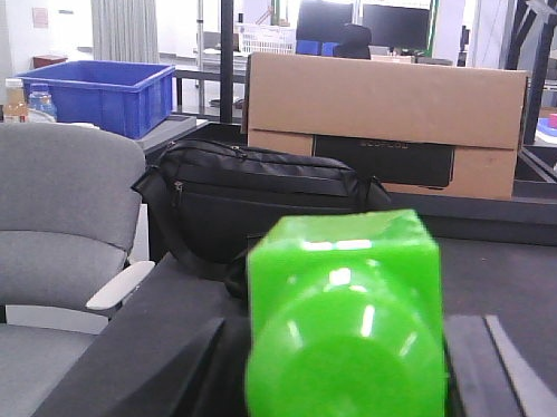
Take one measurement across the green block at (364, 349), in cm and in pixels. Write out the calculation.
True size ≈ 2.8 cm
Opposite edges: (251, 349), (443, 349)
Size in pixels = 443 - 251 = 192 px
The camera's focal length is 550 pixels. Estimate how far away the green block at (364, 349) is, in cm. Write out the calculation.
Distance from the camera = focal length × true size / size in pixels = 550 × 2.8 / 192 = 8.0 cm
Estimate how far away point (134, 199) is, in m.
1.146
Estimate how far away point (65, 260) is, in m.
1.162
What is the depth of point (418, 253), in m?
0.088
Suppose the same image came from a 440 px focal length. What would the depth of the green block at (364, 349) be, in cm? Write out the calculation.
Distance from the camera = focal length × true size / size in pixels = 440 × 2.8 / 192 = 6.4 cm
